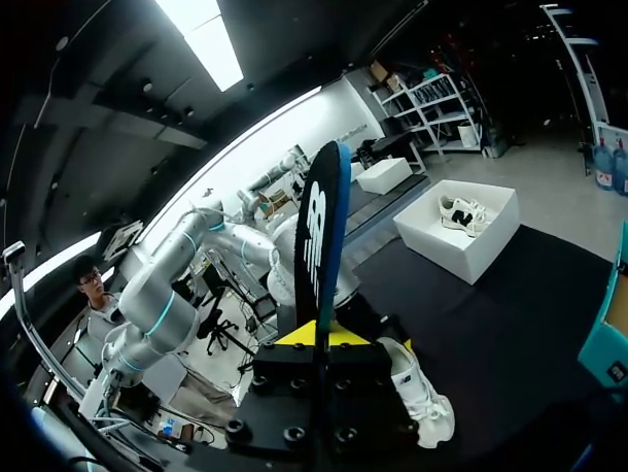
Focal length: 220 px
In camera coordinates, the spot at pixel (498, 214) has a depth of 1.4 ft.
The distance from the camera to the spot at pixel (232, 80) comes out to 5.7 ft.
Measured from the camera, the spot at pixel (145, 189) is 13.1 ft away.
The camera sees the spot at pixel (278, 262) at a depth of 1.4 ft.
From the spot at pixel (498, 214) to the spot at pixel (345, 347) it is 2.0 ft.
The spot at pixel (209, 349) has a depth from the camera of 9.1 ft.
